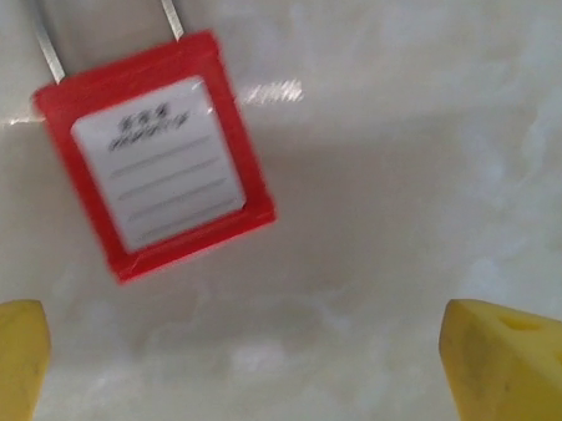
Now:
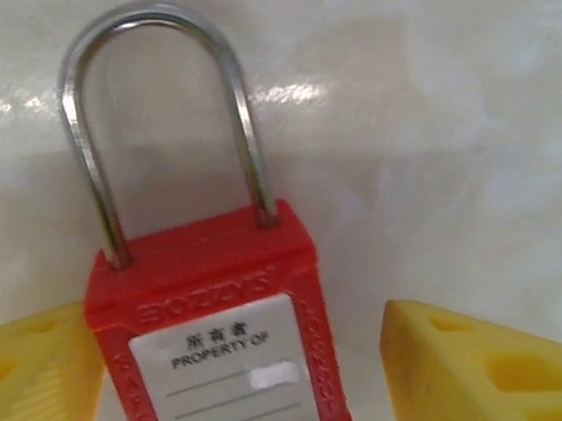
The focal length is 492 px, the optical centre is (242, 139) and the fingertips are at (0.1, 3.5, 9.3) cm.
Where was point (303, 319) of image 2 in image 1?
[215, 99]
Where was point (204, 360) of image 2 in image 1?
[137, 141]
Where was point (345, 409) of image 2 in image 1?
[264, 191]
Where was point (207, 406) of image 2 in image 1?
[145, 184]
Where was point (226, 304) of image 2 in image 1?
[149, 87]
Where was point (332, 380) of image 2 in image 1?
[246, 158]
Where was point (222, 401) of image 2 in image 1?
[157, 179]
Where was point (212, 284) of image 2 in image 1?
[135, 70]
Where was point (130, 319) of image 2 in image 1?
[73, 104]
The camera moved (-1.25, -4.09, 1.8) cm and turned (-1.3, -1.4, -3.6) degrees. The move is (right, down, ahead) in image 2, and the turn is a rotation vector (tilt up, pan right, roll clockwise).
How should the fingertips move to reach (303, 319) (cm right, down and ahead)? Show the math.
Match in image 1: (215, 99)
Lens distortion: small
Corrected for the turn = (215, 99) rotated by (1.3, 1.4, 3.6) degrees = (230, 87)
Shift in y = 87 − 319 = -232 px
Pixels from centre = 87 − 139 = -52 px
Depth = (focal length × move down − pixels from centre × move ahead) / shift = (492 × (-4.09) − (-52) × 1.8) / (-232) = (-2012.28 − (-93.6)) / (-232) = -1918.68 / (-232) = 8.3 cm
Right of the camera = (x − centre x) × depth / focal length = (303 − 242) × 8.3 / 492 = 1.0 cm
Down from the camera = (y − centre y) × depth / focal length = (319 − 139) × 8.3 / 492 = 3.0 cm
From the fingertips = (right, down, depth) − fingertips = (1.0, 3.0, 8.3) − (0.1, 3.5, 9.3) = (0.9, -0.5, -1.0) cm
Between the fingers? yes
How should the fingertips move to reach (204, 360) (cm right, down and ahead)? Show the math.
Match in image 1: (137, 141)
Lens distortion: small
Corrected for the turn = (137, 141) rotated by (1.3, 1.4, 3.6) degrees = (150, 124)
Shift in y = 124 − 360 = -236 px
Pixels from centre = 124 − 139 = -15 px
Depth = (focal length × move down − pixels from centre × move ahead) / shift = (492 × (-4.09) − (-15) × 1.8) / (-236) = (-2012.28 − (-27)) / (-236) = -1985.28 / (-236) = 8.4 cm
Right of the camera = (x − centre x) × depth / focal length = (204 − 242) × 8.4 / 492 = -0.6 cm
Down from the camera = (y − centre y) × depth / focal length = (360 − 139) × 8.4 / 492 = 3.8 cm
From the fingertips = (right, down, depth) − fingertips = (-0.6, 3.8, 8.4) − (0.1, 3.5, 9.3) = (-0.7, 0.3, -0.9) cm
Between the fingers? yes
